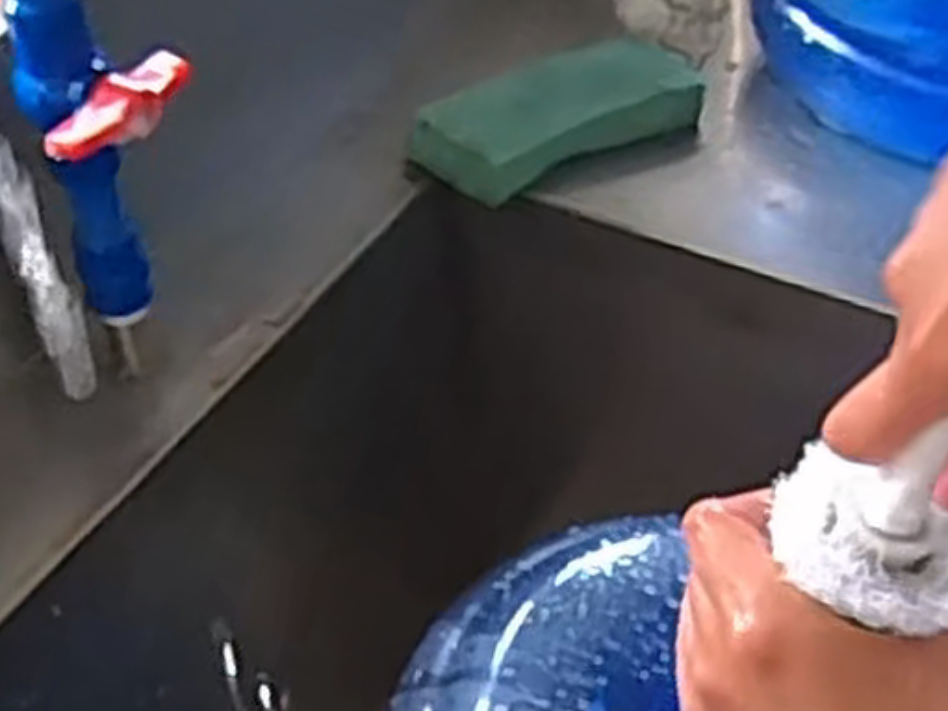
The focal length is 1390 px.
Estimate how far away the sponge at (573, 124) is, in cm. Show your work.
Opposite edges: (419, 170), (693, 64)
Physical size: about 15.2 cm
Size in the image = sqrt((693 - 419)^2 + (170 - 64)^2) = 294 px
Distance = focal length * physical size / size in the image = 1390 * 15.2 / 294 = 71.9 cm
